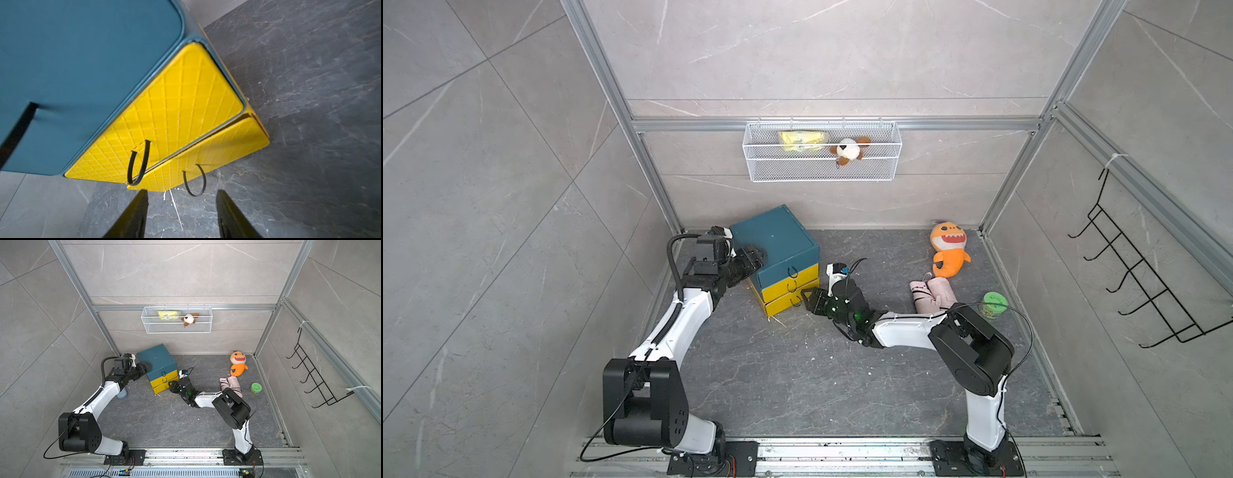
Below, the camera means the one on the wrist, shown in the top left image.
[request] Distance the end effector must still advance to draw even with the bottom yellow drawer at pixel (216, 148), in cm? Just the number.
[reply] 5.1
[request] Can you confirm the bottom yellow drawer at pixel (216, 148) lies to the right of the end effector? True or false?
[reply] true
